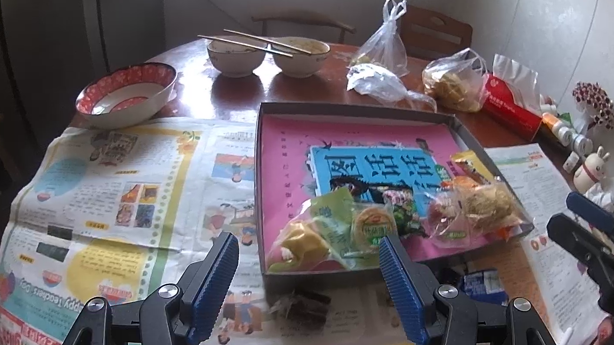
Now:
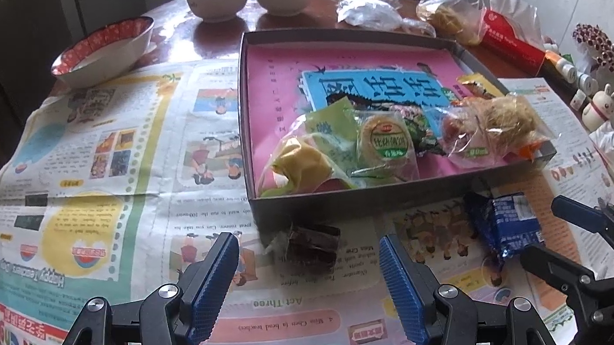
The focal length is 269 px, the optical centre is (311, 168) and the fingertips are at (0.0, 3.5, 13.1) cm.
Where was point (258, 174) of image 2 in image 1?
[268, 247]
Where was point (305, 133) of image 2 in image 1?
[309, 217]
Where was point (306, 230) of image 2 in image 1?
[304, 298]
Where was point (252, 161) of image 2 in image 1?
[263, 234]
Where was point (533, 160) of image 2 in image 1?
[507, 239]
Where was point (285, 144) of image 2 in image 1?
[292, 228]
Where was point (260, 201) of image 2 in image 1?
[269, 275]
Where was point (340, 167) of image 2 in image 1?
[335, 248]
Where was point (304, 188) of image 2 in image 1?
[305, 264]
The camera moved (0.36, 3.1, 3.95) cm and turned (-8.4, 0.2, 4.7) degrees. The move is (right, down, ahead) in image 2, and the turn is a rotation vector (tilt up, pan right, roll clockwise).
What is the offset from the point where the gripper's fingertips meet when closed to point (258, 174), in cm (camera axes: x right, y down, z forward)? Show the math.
Same point in image 1: (268, 247)
Lens distortion: too large to triangulate
Estimated depth ≈ 18.4 cm
Right of the camera = (x - centre x) × depth / focal length = (258 - 311) × 18.4 / 269 = -3.6 cm
Down from the camera = (y - centre y) × depth / focal length = (174 - 168) × 18.4 / 269 = 0.4 cm
Offset = (right, down, depth) - fingertips = (-3.6, 0.4, 18.4) - (0.0, 3.5, 13.1) = (-3.6, -3.1, 5.3) cm
If I closed now, would that point be between the fingertips? no
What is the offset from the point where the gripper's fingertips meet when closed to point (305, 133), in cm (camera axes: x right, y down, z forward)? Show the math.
Same point in image 1: (309, 217)
Lens distortion: small
With the camera's turn undone = (309, 217) rotated by (8.4, -0.2, -4.7) degrees = (310, 177)
Parallax in y = 177 - 133 = 44 px
Pixels from centre = 177 - 168 = 9 px
Depth = (focal length × move down - pixels from centre × move ahead) / parallax = (269 × 3.1 - 9 × 3.95) / 44 = (833.9 - 35.55) / 44 = 798.35 / 44 = 18.1 cm
Right of the camera = (x - centre x) × depth / focal length = (305 - 311) × 18.1 / 269 = -0.4 cm
Down from the camera = (y - centre y) × depth / focal length = (133 - 168) × 18.1 / 269 = -2.4 cm
Offset = (right, down, depth) - fingertips = (-0.4, -2.4, 18.1) - (0.0, 3.5, 13.1) = (-0.4, -5.9, 5.0) cm
If I closed now, would that point be between the fingertips? no
